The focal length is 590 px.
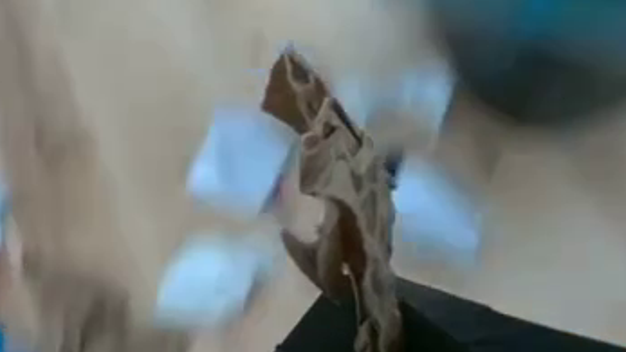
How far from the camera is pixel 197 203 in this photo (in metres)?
0.390

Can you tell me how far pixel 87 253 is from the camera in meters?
0.390

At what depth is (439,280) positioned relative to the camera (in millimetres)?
351

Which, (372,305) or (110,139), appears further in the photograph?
(110,139)

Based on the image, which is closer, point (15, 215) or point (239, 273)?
point (239, 273)

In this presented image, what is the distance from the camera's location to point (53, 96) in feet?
1.425

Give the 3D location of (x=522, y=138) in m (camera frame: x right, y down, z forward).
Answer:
(0.132, -0.024, 0.371)

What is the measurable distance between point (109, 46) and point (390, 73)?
0.212 meters

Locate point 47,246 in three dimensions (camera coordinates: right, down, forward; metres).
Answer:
(-0.182, 0.049, 0.396)

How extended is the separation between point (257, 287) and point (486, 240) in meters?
0.144

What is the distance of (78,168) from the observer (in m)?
0.412

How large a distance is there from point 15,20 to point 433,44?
32.6 centimetres

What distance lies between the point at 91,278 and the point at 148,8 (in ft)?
0.680

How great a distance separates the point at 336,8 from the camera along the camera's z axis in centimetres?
42.1

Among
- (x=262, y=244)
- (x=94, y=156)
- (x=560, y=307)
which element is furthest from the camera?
(x=94, y=156)

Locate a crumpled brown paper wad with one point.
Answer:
(340, 210)

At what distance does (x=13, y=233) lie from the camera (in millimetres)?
403

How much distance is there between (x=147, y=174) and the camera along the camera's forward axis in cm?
40.2
